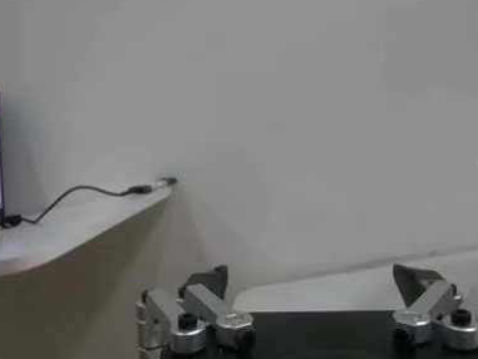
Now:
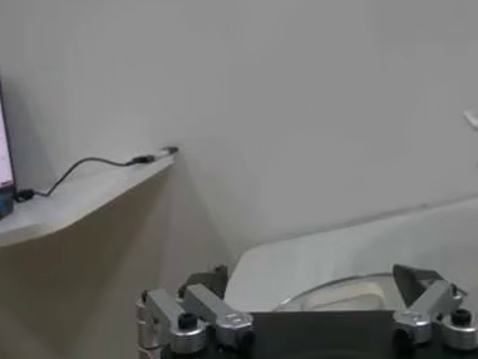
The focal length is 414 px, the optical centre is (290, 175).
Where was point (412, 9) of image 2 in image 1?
[425, 50]
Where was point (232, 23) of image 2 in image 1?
[240, 55]
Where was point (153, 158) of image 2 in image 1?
[150, 189]
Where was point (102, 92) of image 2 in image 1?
[102, 117]
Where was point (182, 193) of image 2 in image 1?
[178, 227]
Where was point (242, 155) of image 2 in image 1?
[243, 189]
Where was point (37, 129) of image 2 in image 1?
[32, 152]
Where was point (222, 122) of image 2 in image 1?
[224, 155]
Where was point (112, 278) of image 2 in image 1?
[98, 311]
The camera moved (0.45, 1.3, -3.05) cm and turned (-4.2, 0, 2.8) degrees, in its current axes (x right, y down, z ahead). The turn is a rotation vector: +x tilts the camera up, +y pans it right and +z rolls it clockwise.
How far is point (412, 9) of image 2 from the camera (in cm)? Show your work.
Same point in image 1: (425, 50)
Lens distortion: small
Corrected for the turn = (425, 50) rotated by (4.2, 0, -2.8) degrees = (421, 9)
Disparity in x = 421 - 412 = 9 px, too small to triangulate
Depth ≈ 64.4 cm
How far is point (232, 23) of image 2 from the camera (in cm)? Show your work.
Same point in image 1: (240, 55)
Lens distortion: small
Corrected for the turn = (240, 55) rotated by (4.2, 0, -2.8) degrees = (232, 24)
Disparity in y = 24 - 23 = 1 px, too small to triangulate
Depth ≈ 68.9 cm
